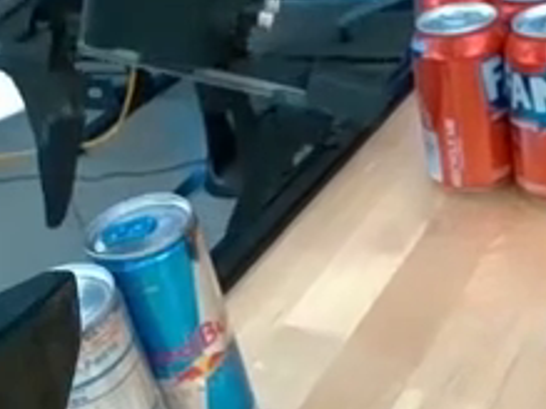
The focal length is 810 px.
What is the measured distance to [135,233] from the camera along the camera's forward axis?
0.359m

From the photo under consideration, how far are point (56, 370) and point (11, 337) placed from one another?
0.014 meters

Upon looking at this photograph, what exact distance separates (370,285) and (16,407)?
436 mm

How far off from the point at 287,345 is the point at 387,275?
84 millimetres

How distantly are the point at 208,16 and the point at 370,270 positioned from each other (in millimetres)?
282

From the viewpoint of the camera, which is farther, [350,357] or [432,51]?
[432,51]

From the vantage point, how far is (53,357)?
98mm

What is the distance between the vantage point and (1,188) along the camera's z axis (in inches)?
124.54

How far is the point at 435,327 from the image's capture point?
1.529 ft

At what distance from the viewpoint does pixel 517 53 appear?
0.506 meters

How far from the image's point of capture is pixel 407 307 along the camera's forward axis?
1.598 ft

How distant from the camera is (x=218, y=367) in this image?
0.387 m

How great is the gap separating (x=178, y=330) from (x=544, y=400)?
0.185 meters

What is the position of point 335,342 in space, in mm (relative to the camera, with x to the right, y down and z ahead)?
(36, 80, 475)

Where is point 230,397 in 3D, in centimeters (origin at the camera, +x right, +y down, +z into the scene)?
(-2.1, 9.4, 39.9)

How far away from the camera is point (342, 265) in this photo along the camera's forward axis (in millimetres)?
540

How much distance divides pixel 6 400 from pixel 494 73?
1.610ft

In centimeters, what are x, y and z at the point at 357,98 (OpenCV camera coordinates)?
(3.3, -4.2, 31.8)

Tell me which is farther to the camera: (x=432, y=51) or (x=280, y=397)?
(x=432, y=51)

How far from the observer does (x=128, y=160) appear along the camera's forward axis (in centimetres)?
308.9
